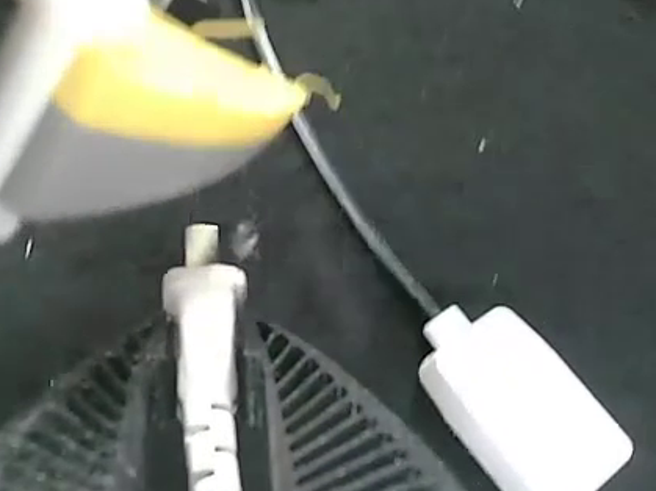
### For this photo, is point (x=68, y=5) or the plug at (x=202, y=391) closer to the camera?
Point (x=68, y=5).

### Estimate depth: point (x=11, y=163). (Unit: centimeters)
Roughly 9.6 cm.

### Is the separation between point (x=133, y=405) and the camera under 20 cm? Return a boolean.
True

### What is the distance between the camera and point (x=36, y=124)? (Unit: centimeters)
Roughly 9.2 cm.

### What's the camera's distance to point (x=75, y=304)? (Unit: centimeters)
Roughly 18.3 cm.

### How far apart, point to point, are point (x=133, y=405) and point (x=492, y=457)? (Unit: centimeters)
Roughly 10.9 cm.

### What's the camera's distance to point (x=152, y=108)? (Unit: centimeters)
Roughly 9.6 cm.

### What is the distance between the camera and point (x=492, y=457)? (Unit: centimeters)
Roughly 18.1 cm.

